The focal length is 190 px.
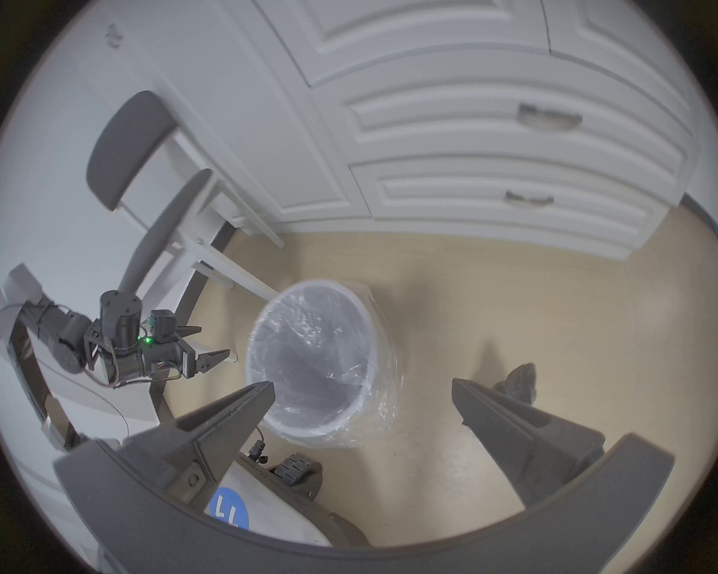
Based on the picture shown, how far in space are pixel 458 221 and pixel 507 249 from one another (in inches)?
6.20

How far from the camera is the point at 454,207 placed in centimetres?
42.0

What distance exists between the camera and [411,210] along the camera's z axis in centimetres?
48.2

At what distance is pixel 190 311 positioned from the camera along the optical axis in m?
0.892

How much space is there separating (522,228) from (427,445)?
55.8 cm

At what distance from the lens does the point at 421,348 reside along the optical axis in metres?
0.429

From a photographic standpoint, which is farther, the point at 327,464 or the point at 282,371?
the point at 327,464

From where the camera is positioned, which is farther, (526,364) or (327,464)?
(327,464)

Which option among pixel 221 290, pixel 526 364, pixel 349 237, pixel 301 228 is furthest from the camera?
pixel 221 290

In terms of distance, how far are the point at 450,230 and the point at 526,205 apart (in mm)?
215

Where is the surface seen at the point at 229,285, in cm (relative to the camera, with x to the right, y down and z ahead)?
(-60.7, -0.8, 81.2)

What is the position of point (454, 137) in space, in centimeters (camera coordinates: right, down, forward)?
(16.9, -26.3, 26.7)

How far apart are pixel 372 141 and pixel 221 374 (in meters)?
0.888

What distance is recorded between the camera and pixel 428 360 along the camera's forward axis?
0.411m

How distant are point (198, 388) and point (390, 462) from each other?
32.63 inches

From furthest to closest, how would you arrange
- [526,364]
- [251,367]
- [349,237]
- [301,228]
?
1. [301,228]
2. [349,237]
3. [251,367]
4. [526,364]

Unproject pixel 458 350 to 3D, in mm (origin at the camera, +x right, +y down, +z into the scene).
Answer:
(223, 142, 395)

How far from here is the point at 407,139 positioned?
30.5 cm

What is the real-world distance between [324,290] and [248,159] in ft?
1.631

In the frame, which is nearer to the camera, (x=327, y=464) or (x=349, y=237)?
(x=327, y=464)

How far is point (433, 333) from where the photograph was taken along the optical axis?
434 millimetres

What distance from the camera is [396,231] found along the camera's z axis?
603 millimetres

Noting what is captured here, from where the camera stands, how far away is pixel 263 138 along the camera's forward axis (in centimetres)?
38.2
